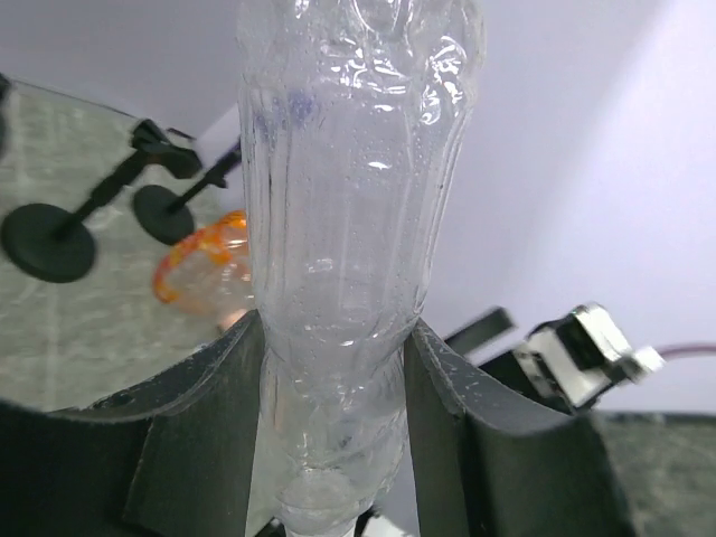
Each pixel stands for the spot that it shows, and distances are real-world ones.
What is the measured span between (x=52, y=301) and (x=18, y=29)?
14.63 inches

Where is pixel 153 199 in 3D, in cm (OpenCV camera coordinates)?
(-33.6, -11.9, 72.3)

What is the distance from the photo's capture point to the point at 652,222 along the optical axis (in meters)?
0.65

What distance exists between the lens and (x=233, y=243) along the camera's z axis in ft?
2.00

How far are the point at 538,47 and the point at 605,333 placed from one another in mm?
547

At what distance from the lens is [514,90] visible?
695 mm

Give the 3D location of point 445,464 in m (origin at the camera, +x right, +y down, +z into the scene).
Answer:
(0.015, 0.033, 0.075)

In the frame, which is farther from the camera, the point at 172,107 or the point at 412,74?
the point at 172,107

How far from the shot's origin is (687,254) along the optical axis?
0.64 m

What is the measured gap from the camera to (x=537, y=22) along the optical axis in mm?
671

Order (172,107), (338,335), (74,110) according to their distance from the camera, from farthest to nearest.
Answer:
(172,107)
(74,110)
(338,335)

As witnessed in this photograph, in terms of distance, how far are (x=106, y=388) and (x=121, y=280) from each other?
161 millimetres

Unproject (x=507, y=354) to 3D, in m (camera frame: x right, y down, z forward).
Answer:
(0.125, 0.068, 0.362)

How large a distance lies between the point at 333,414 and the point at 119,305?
544mm

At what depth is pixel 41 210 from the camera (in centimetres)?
54.2

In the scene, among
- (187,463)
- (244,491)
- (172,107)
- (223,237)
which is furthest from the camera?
(172,107)

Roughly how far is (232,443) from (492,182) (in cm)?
70.1

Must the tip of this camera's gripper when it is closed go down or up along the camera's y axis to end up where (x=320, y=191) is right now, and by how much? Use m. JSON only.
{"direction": "up", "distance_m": 0.039}

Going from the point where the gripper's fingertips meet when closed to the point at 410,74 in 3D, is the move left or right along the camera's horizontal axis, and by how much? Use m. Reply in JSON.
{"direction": "right", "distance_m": 0.020}

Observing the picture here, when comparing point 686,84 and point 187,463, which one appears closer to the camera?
point 187,463

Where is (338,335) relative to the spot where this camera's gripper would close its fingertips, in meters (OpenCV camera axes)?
(0.000, 0.002, -0.017)

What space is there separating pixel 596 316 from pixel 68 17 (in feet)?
2.41

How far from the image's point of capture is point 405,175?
12.0 centimetres

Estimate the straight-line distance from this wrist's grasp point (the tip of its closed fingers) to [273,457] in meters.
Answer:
0.05

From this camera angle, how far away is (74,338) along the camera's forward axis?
1.695 ft

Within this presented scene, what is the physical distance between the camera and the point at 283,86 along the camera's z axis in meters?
0.11

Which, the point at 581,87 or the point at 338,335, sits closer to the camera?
the point at 338,335
